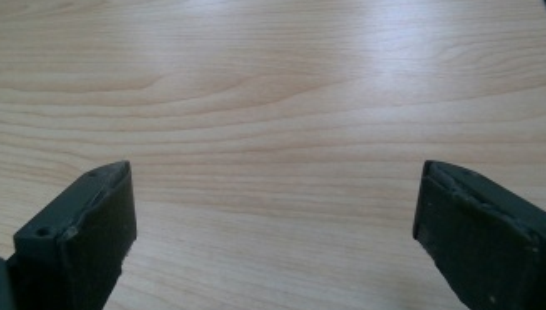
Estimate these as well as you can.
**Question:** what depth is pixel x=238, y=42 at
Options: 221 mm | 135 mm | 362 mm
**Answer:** 221 mm

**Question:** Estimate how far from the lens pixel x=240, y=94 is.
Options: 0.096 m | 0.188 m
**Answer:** 0.188 m

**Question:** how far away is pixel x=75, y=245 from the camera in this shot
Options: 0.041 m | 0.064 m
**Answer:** 0.064 m

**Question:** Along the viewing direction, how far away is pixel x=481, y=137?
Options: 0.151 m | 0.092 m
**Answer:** 0.151 m

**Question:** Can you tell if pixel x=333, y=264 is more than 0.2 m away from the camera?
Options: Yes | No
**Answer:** No

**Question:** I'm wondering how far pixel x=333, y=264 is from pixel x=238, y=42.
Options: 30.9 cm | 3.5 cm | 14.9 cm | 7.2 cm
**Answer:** 14.9 cm

